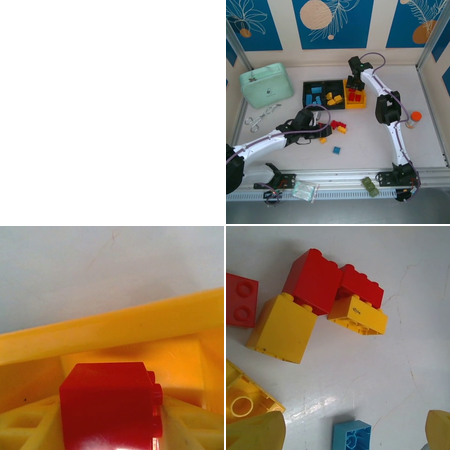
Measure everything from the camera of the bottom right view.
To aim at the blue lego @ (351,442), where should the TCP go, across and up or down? 0 centimeters left, 10 centimeters down
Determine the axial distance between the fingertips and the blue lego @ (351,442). 7 centimeters
